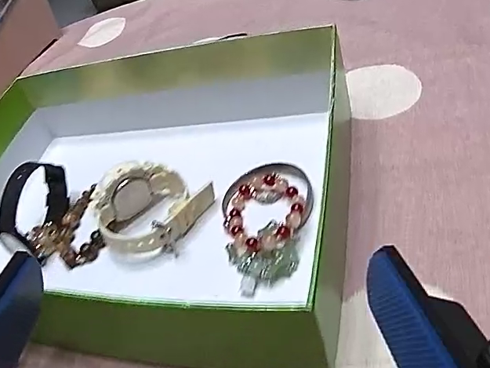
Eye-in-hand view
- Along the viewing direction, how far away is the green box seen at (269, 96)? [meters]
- 0.351 meters.
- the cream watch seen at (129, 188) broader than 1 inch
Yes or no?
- Yes.
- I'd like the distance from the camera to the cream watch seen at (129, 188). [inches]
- 12.2 inches.
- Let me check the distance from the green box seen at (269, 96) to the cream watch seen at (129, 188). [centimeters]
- 12.1 centimeters.
